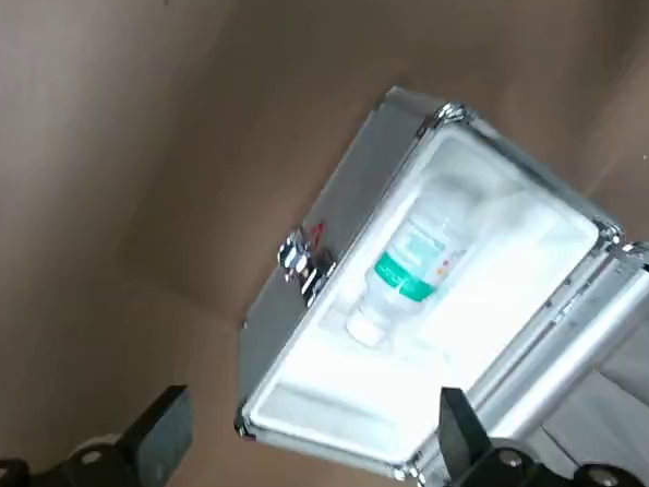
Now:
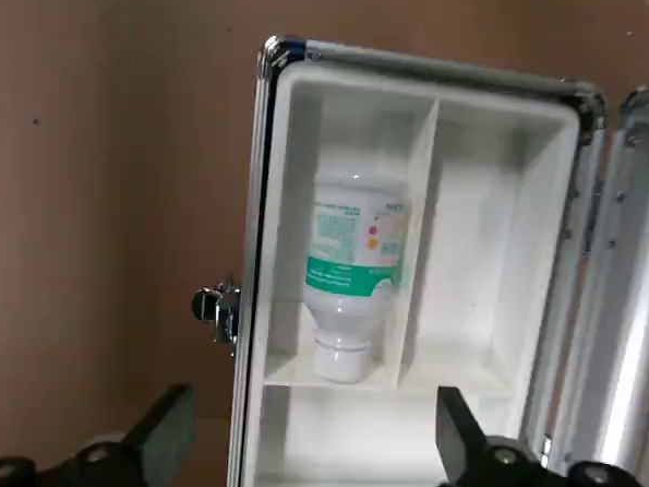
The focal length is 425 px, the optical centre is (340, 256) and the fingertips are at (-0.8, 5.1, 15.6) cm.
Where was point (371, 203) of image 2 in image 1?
[453, 244]
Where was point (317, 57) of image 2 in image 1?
[473, 128]
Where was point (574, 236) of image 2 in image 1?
[552, 308]
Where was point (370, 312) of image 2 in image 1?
[409, 310]
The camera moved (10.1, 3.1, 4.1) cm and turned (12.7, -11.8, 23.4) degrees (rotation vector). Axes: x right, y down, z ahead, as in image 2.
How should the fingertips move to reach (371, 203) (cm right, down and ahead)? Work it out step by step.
In image 1: (453, 244)
Lens distortion: small
Without the rotation = (453, 244) rotated by (-12.7, 11.8, -23.4) degrees = (557, 273)
Parallax in x = 557 - 371 = 186 px
Pixels from centre = 557 - 340 = 217 px
Depth = (focal length · move right - pixels from centre · move ahead) / parallax = (425 · 10.1 - 217 · 4.1) / 186 = (4292.5 - 889.7) / 186 = 3402.8 / 186 = 18.3 cm
Right of the camera = (x - centre x) · depth / focal length = (371 - 340) · 18.3 / 425 = 1.3 cm
Down from the camera = (y - centre y) · depth / focal length = (203 - 256) · 18.3 / 425 = -2.3 cm
From the fingertips = (right, down, depth) - fingertips = (1.3, -2.3, 18.3) - (-0.8, 5.1, 15.6) = (2.1, -7.4, 2.7) cm
Between the fingers? no
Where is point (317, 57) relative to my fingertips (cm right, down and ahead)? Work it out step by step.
In image 1: (473, 128)
Lens distortion: small
Without the rotation = (473, 128) rotated by (-12.7, 11.8, -23.4) degrees = (518, 158)
Parallax in x = 518 - 317 = 201 px
Pixels from centre = 518 - 340 = 178 px
Depth = (focal length · move right - pixels from centre · move ahead) / parallax = (425 · 10.1 - 178 · 4.1) / 201 = (4292.5 - 729.8) / 201 = 3562.7 / 201 = 17.7 cm
Right of the camera = (x - centre x) · depth / focal length = (317 - 340) · 17.7 / 425 = -1.0 cm
Down from the camera = (y - centre y) · depth / focal length = (57 - 256) · 17.7 / 425 = -8.3 cm
From the fingertips = (right, down, depth) - fingertips = (-1.0, -8.3, 17.7) - (-0.8, 5.1, 15.6) = (-0.2, -13.4, 2.1) cm
Between the fingers? no
